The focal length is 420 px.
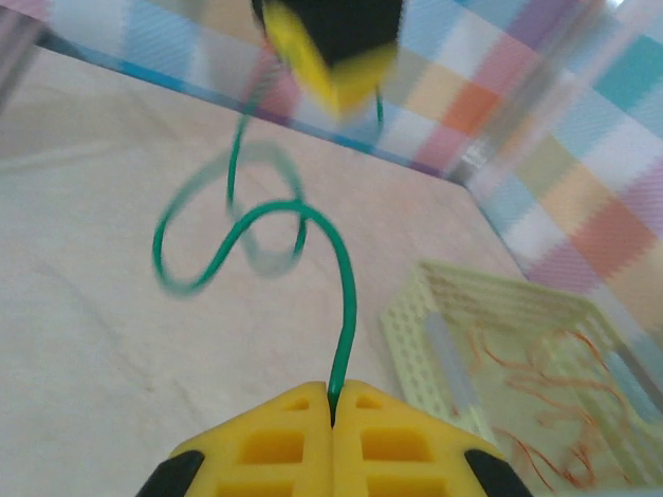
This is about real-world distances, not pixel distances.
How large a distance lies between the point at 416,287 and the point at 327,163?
299 mm

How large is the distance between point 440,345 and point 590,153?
49.9 cm

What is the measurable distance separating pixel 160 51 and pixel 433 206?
1.530 ft

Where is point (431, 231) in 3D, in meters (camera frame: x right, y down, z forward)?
(0.150, -0.026, 0.622)

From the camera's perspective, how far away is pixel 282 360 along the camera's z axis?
34.2 centimetres

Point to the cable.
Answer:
[347, 300]

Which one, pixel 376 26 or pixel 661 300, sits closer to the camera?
pixel 376 26

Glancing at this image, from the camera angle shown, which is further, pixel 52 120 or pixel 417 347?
pixel 52 120

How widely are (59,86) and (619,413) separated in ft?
2.338

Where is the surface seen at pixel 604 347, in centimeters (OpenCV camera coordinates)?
(31.9, 11.6, 48.5)

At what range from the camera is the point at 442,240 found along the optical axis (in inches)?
24.28

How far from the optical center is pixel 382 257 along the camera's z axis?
51.1 centimetres

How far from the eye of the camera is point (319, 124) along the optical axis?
71.3cm

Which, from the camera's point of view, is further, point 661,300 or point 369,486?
point 661,300

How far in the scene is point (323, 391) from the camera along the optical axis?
8.5cm

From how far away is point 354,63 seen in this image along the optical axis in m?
0.188

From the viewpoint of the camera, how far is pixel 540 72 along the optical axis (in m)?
0.716

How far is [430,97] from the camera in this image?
0.723 metres
